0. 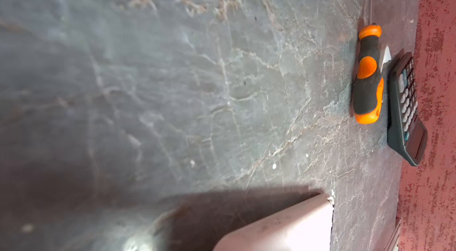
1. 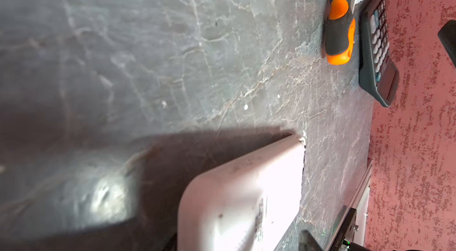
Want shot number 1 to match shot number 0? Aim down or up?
up

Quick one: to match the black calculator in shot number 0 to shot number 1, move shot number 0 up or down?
up

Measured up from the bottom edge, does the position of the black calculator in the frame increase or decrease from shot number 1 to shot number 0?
decrease

